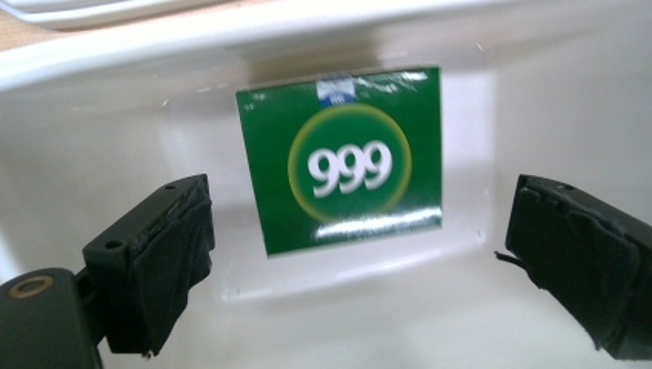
Input: Not the length, the width: how wide is the green box at pixel 343,132 (centimeters)?
Output: roughly 8.3 cm
Input: What's the as-the-crow-flies distance from the green box at pixel 343,132 to the white bin at pixel 120,123 (centimeters)?
Output: roughly 14.6 cm
Input: Tell me the distance from the viewpoint to the green box at pixel 343,132. Report lengths in centimeters.
Output: roughly 13.9 cm
